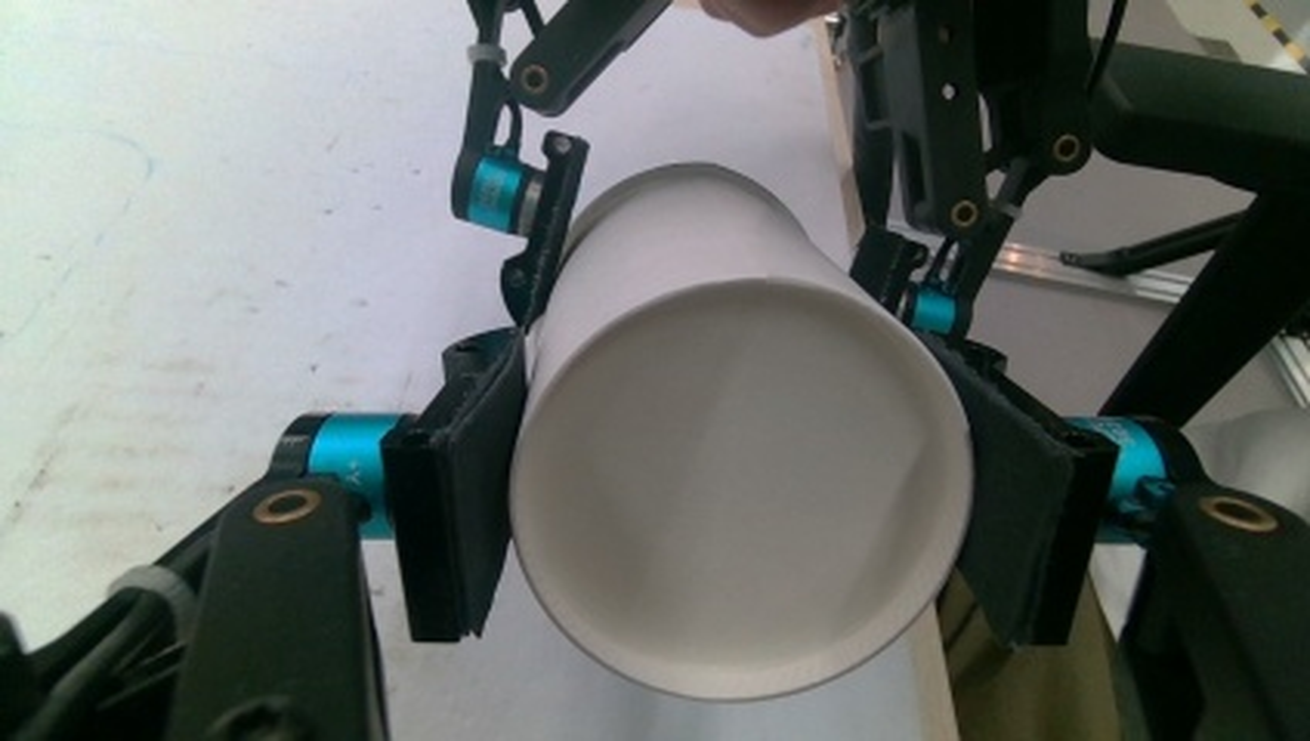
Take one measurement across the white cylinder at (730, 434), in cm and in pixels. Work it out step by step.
Physical span ~ 5.4 cm
Edges: (549, 612), (867, 301)
Apparent span = sqrt((867 - 549)**2 + (612 - 301)**2) = 445 px
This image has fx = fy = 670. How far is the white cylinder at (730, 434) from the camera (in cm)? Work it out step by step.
Depth = focal length * physical span / apparent span = 670 * 5.4 / 445 = 8.1 cm
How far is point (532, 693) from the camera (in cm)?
17.5
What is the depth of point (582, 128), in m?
0.330
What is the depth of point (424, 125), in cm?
32.1
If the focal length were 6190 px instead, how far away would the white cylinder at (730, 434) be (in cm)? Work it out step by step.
Depth = focal length * physical span / apparent span = 6190 * 5.4 / 445 = 75.1 cm
